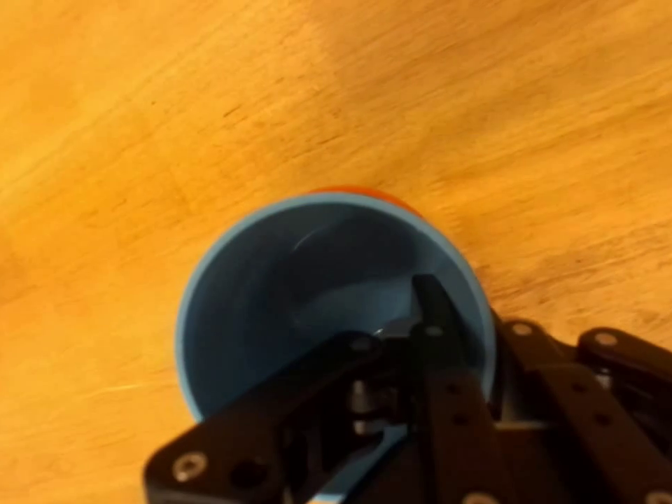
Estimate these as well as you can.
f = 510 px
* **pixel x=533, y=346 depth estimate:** 120 mm
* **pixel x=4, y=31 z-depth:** 305 mm
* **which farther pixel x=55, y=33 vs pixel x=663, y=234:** Pixel x=55, y=33
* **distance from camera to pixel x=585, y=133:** 201 mm
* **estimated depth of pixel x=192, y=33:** 258 mm
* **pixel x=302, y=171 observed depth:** 254 mm
